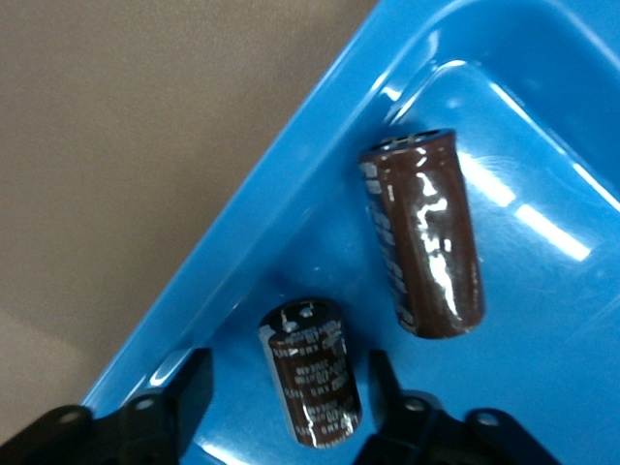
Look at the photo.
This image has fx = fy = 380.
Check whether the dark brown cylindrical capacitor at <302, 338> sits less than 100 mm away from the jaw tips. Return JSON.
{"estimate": true}
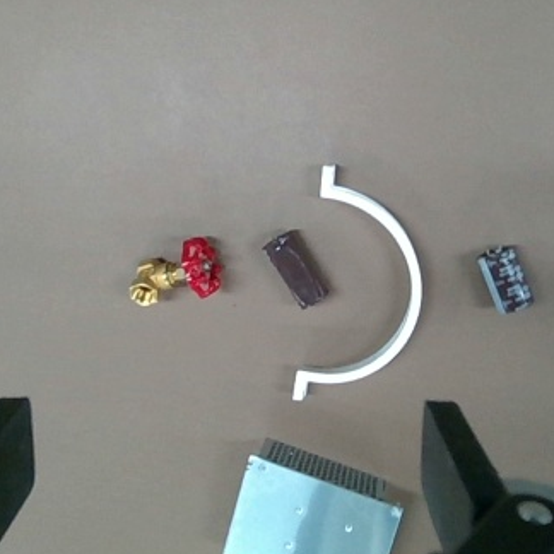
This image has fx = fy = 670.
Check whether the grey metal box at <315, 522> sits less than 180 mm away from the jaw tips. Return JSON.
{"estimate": false}
